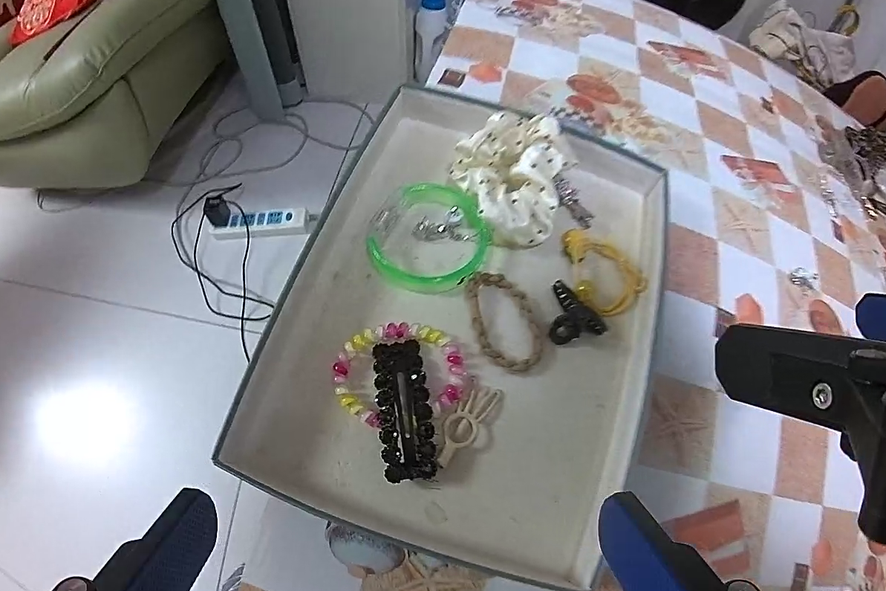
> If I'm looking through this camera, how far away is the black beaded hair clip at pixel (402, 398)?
24.8 centimeters
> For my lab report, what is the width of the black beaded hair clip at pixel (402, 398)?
2.8 centimeters
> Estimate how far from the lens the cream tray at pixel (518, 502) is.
24.3 centimeters
